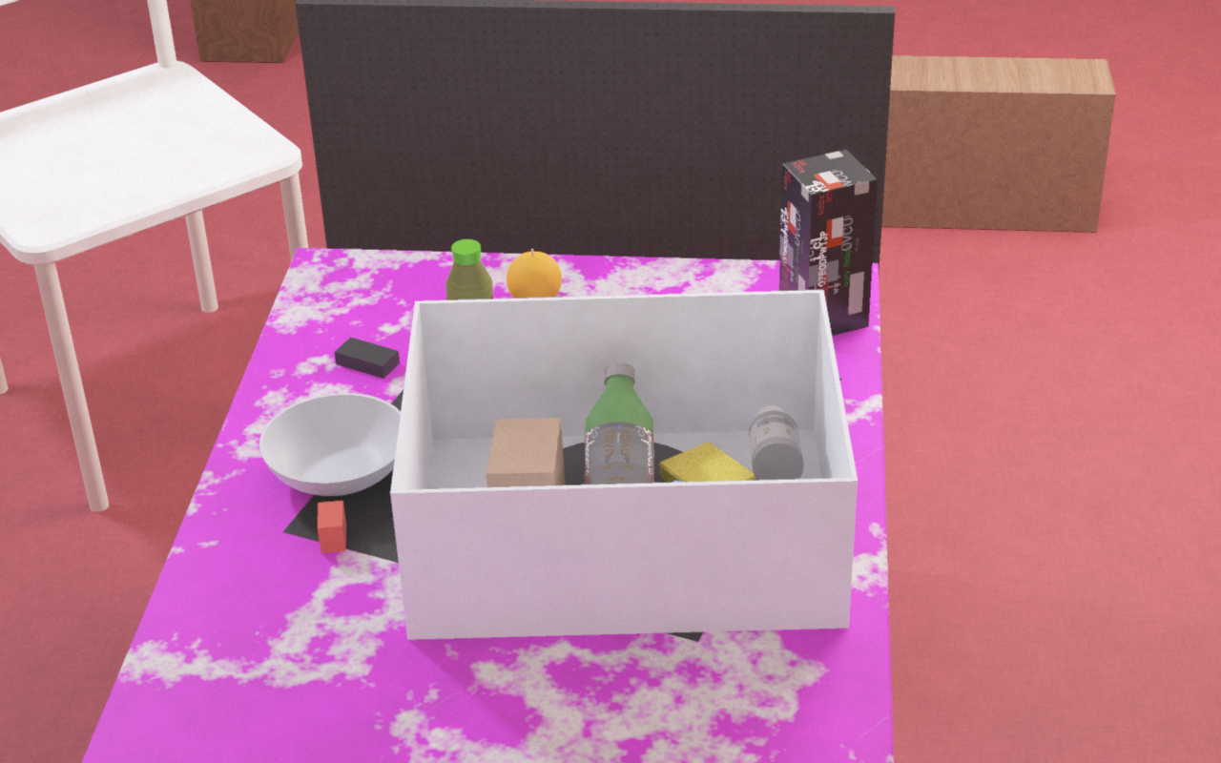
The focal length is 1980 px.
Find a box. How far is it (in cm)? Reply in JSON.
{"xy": [830, 235], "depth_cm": 209.3}
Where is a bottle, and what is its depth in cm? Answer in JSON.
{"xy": [775, 445], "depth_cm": 184.1}
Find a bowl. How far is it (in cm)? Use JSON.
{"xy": [332, 443], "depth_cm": 202.7}
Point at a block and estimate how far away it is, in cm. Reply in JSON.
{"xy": [366, 358], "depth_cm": 213.2}
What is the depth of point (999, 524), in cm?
285.9
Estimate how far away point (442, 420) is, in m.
2.02
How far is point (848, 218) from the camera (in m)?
2.09
